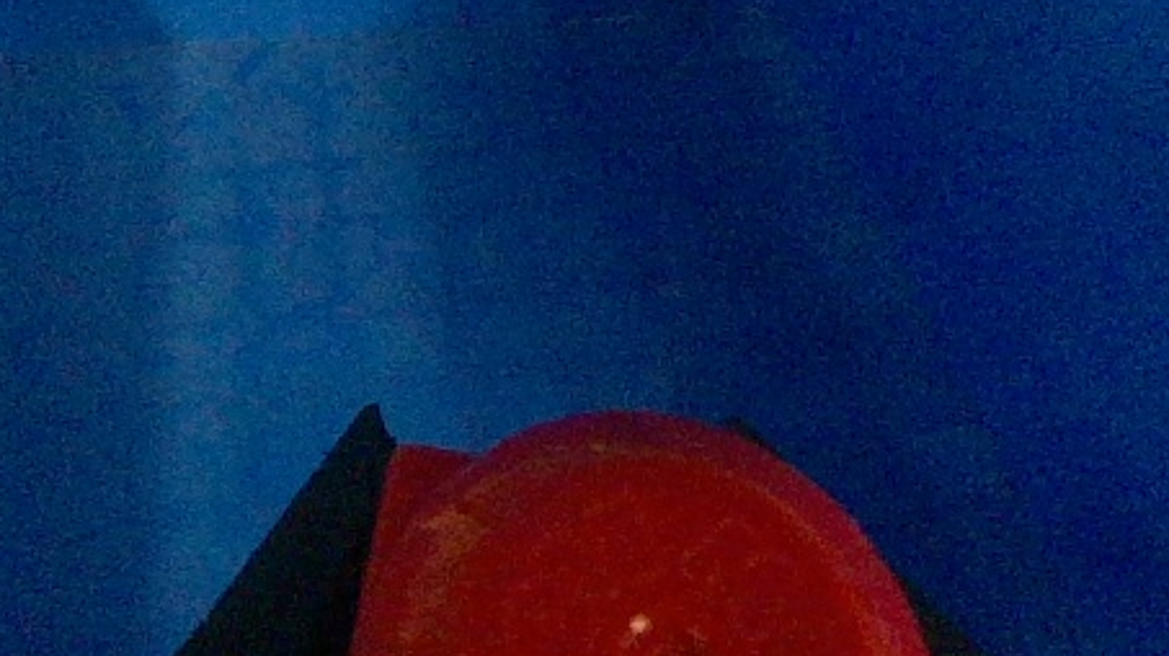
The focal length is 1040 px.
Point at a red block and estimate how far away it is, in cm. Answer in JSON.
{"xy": [646, 610], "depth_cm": 6.2}
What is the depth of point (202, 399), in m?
0.309
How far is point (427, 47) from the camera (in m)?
0.407
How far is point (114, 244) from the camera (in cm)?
34.2
